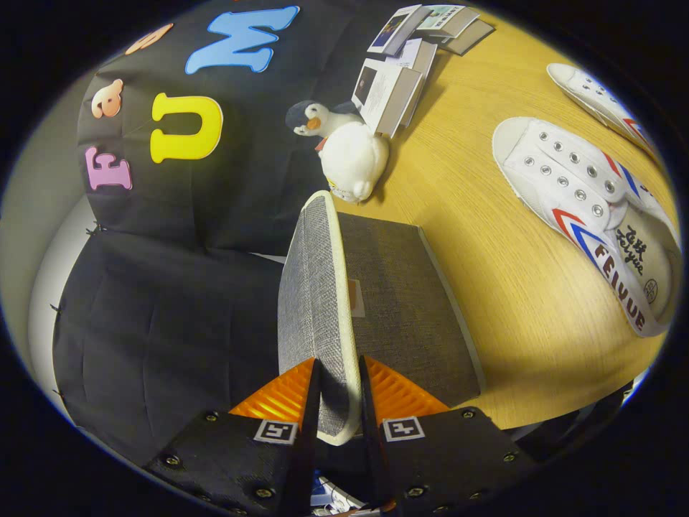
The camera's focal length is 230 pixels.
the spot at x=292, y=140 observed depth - 0.698m
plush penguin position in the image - x=350, y=154
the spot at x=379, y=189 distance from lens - 0.482m
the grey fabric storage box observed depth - 0.217m
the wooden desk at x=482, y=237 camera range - 0.240m
